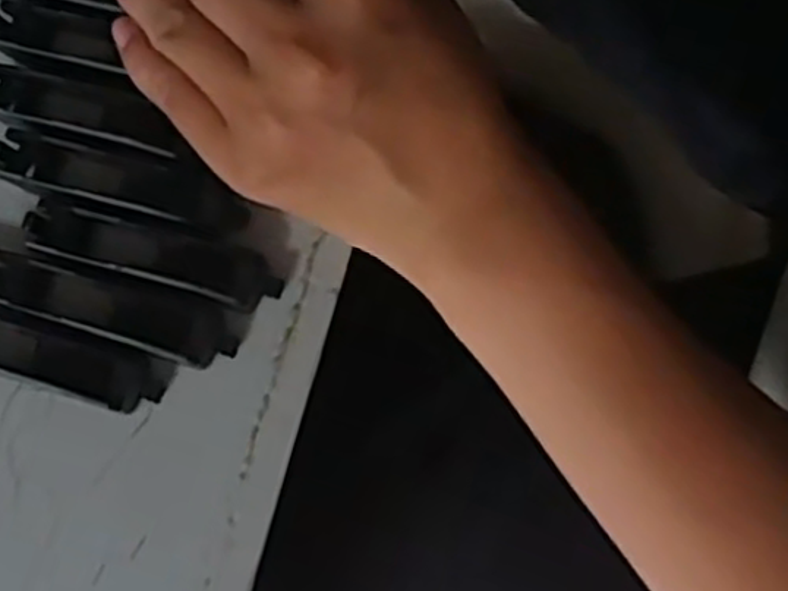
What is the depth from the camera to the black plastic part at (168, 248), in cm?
28.9
